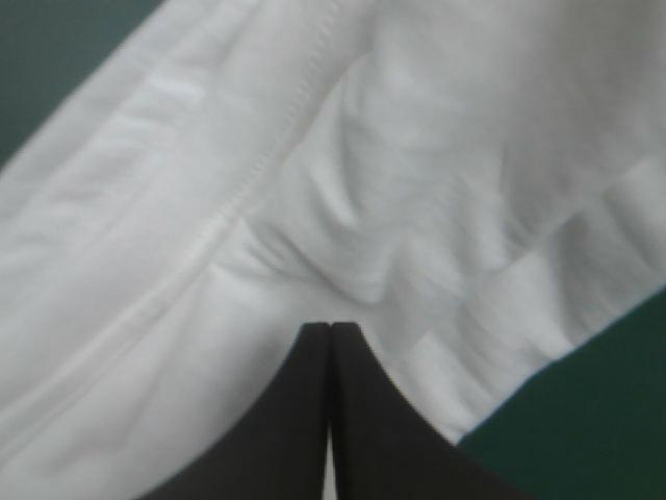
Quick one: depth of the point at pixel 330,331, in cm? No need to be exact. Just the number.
11

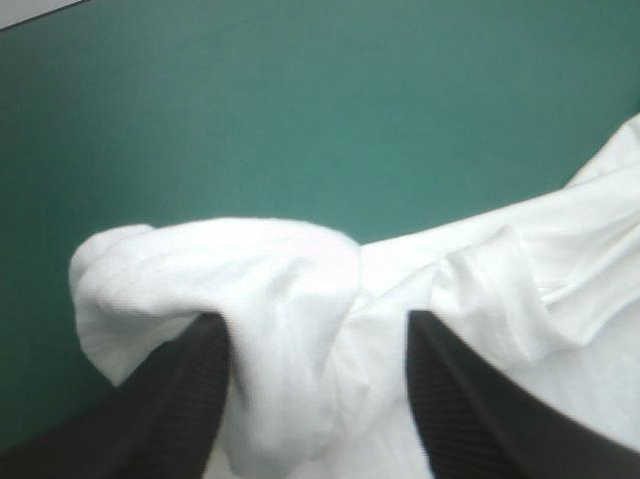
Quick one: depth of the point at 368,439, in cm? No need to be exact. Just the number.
22

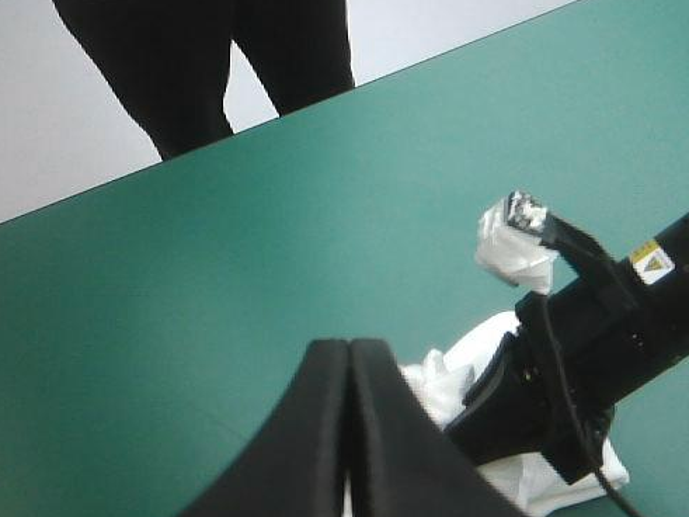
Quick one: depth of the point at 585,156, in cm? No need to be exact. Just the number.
65

